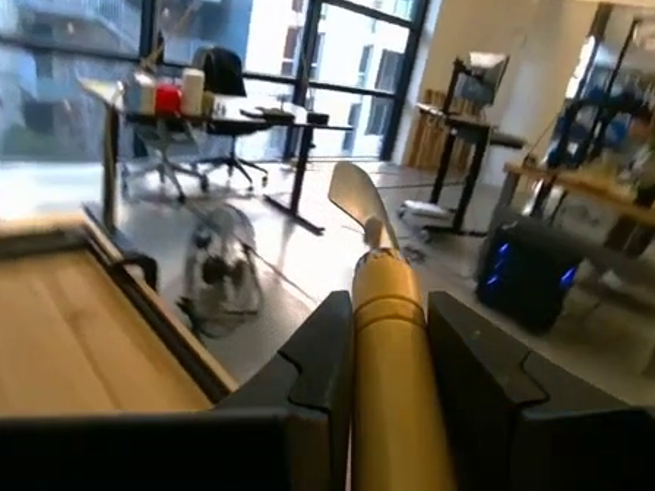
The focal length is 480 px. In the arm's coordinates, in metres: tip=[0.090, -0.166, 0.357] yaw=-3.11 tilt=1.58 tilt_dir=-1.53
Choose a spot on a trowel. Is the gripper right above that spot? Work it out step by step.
Trowel: at (382, 294)
Going straight down, the gripper lands at: (396, 308)
Offset right in the picture ≈ -0.004 m
Offset up in the picture ≈ -0.008 m (measured in the arm's xy plane; from this camera angle, the point appears above the landing spot)
Picture right, in the arm's axes = (cos(yaw), sin(yaw)) = (cos(-3.11), sin(-3.11)) = (-1.000, -0.032)
Picture up, in the arm's axes = (-sin(yaw), cos(yaw)) = (0.032, -1.000)
Move = offset right · picture right + offset up · picture up = -0.004 · (-1.000, -0.032) + (-0.008) · (0.032, -1.000) = (0.004, 0.008) m
Target = tip + move = (0.090, -0.166) + (0.004, 0.008) = (0.094, -0.158) m
Distance to move = √(0.004² + 0.008²) = 0.009 m
Lined up (within 0.02 m)? 0.009 < 0.02, so yes
